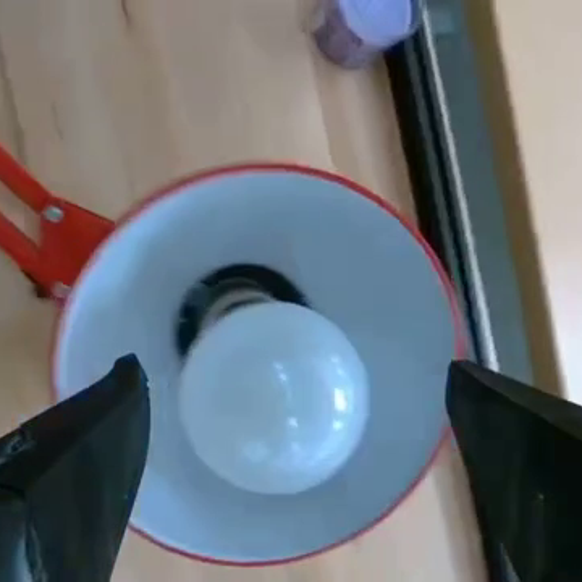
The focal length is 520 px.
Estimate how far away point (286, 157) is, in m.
0.303
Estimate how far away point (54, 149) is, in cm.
25.3
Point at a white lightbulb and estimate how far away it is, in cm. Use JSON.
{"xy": [274, 401], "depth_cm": 15.4}
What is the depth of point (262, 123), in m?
0.298
